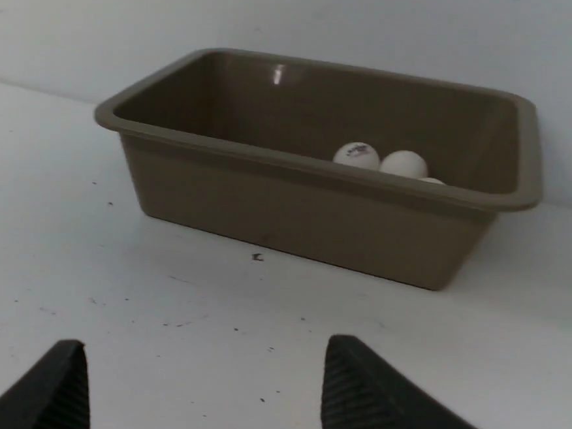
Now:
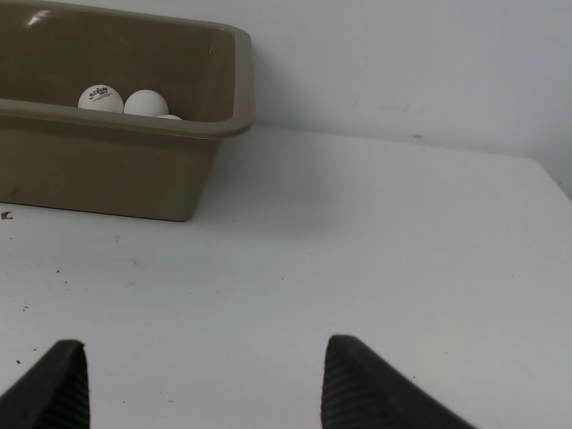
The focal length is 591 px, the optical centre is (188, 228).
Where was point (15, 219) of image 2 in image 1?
[265, 261]
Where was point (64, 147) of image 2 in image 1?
[326, 201]
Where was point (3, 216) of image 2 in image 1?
[254, 257]
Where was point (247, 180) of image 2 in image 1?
[513, 258]
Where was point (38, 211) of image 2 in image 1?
[286, 257]
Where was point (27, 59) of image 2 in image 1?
[291, 113]
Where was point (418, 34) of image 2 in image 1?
out of view
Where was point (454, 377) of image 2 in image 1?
out of view
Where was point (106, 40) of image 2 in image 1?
[372, 100]
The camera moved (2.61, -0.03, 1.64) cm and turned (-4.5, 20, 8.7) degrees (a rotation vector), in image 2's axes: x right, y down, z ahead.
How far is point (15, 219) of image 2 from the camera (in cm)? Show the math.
Same point in image 1: (265, 261)
Lens distortion: small
Without the rotation = (265, 261) rotated by (4.5, -20, -8.7) degrees = (57, 218)
Parallax in x = 57 - 15 = 42 px
Pixels from centre = 57 - 188 = -131 px
Depth = (focal length · move right - pixels from centre · move ahead) / parallax = (591 · 2.61 - (-131) · 1.64) / 42 = (1542.51 - (-214.84)) / 42 = 1757.35 / 42 = 41.8 cm
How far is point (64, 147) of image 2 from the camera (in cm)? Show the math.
Same point in image 1: (326, 201)
Lens distortion: small
Without the rotation = (326, 201) rotated by (4.5, -20, -8.7) degrees = (109, 150)
Parallax in x = 109 - 64 = 45 px
Pixels from centre = 109 - 188 = -79 px
Depth = (focal length · move right - pixels from centre · move ahead) / parallax = (591 · 2.61 - (-79) · 1.64) / 45 = (1542.51 - (-129.56)) / 45 = 1672.07 / 45 = 37.2 cm
